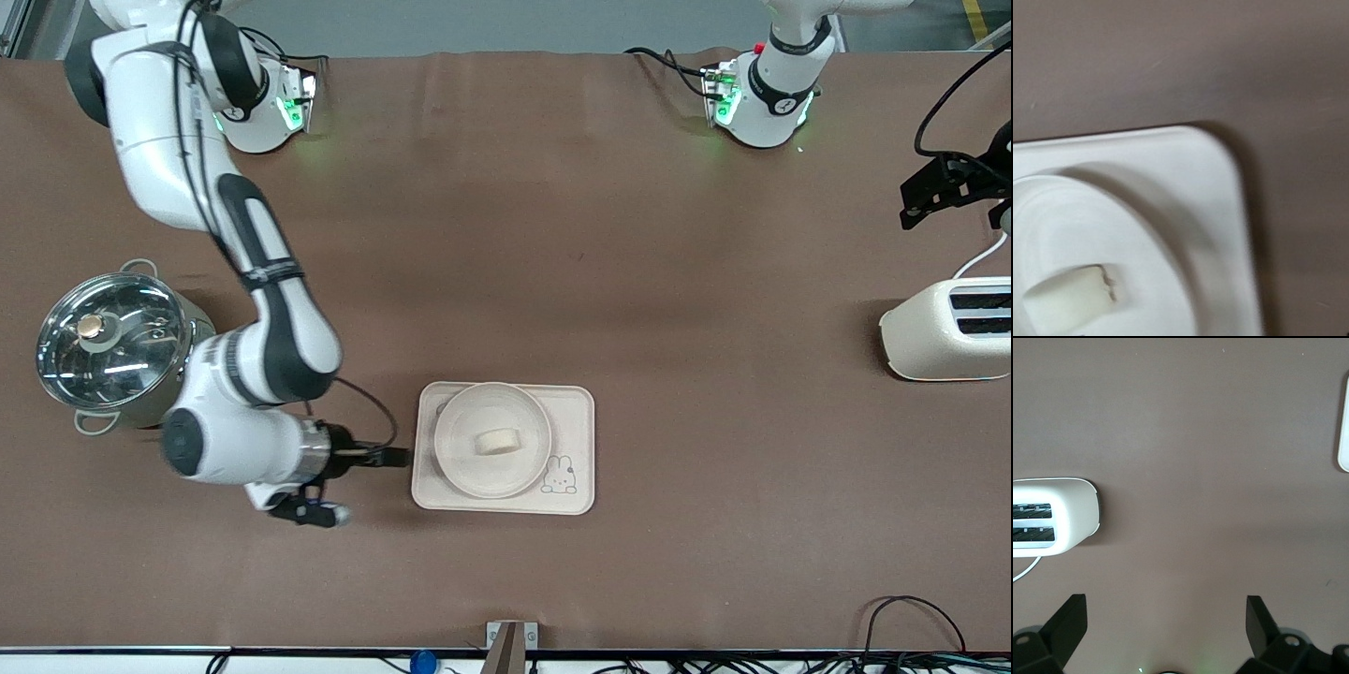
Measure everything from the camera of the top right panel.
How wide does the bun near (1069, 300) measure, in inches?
1.7
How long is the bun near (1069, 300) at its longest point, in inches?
2.5
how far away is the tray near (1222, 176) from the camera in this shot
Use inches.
10.5
